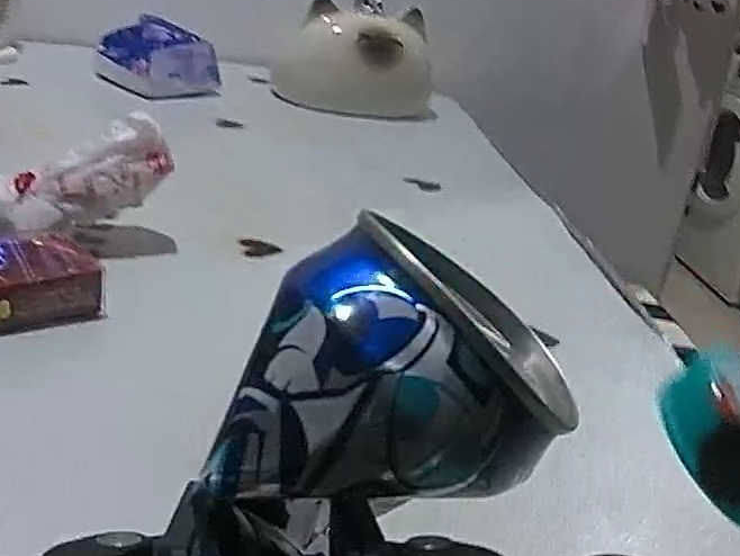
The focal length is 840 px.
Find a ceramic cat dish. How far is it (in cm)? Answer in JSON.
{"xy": [359, 61], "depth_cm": 82.9}
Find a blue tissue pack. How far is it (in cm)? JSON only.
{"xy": [159, 57], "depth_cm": 79.2}
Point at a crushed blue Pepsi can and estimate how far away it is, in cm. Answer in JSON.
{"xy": [380, 387], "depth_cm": 11.4}
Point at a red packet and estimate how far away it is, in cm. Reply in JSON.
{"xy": [8, 283], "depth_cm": 36.9}
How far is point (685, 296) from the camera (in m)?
2.621
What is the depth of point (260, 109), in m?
0.830
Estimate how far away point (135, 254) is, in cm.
47.1
